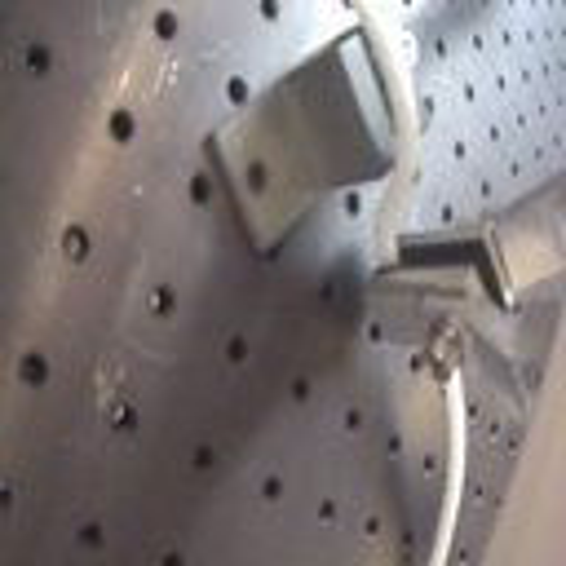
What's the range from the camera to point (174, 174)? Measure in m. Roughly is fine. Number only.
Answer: 0.12
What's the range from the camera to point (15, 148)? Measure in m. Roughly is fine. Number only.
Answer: 0.09
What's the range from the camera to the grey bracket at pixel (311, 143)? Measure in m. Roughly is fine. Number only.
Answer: 0.14
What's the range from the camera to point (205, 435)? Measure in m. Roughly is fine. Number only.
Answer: 0.13
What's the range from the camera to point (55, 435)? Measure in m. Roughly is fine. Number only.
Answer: 0.10
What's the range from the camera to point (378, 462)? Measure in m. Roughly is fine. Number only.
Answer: 0.17
